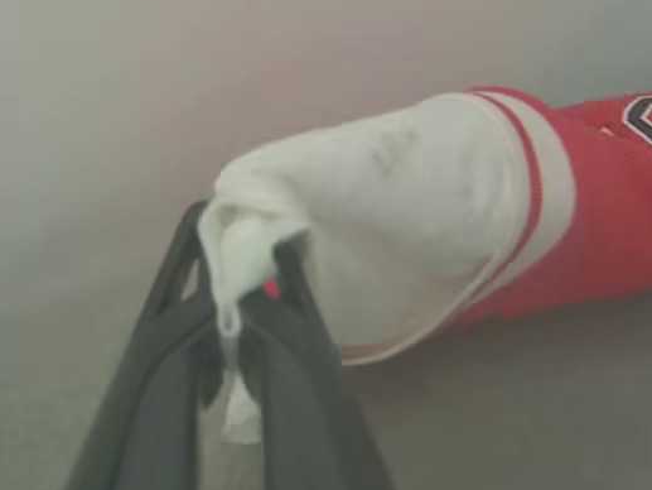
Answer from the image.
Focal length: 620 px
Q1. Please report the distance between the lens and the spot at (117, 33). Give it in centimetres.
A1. 29.9 cm

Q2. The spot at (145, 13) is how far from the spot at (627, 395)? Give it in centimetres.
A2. 26.3 cm

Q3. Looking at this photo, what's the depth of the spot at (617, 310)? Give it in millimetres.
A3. 237 mm

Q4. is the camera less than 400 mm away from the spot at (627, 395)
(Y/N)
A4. Y

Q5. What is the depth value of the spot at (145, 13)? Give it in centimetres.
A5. 29.8 cm

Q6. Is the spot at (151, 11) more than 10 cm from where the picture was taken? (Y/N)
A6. Y

